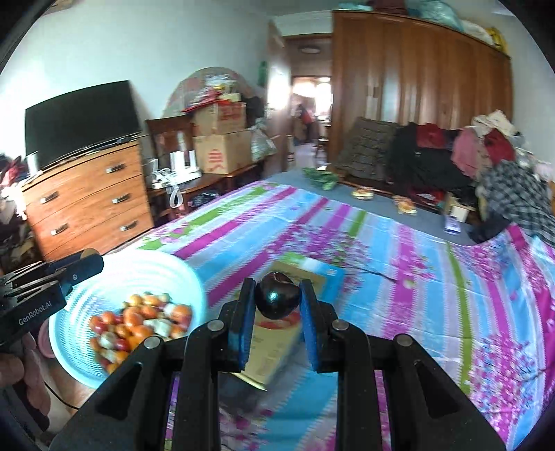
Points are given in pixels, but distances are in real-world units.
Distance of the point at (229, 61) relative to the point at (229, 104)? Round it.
3 feet.

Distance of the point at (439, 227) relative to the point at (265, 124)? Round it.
6 feet.

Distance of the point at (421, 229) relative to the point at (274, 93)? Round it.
6 feet.

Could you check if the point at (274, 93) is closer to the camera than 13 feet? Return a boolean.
True

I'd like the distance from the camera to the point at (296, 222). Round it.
3 feet.

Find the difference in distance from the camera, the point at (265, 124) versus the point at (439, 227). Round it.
4 feet.

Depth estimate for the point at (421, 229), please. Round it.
3 feet.

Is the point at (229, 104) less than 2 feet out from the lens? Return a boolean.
False

